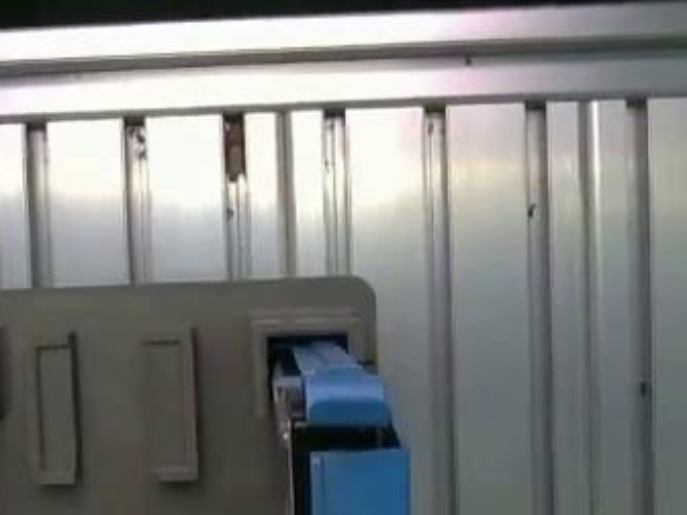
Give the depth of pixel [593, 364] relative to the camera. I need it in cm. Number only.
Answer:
33.7
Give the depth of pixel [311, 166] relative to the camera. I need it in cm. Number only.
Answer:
32.7
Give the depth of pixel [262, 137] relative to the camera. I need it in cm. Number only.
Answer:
32.6
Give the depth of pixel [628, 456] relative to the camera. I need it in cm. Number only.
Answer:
33.6
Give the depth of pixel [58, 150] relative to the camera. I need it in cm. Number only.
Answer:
32.0
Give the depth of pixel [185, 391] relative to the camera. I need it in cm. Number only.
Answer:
30.4
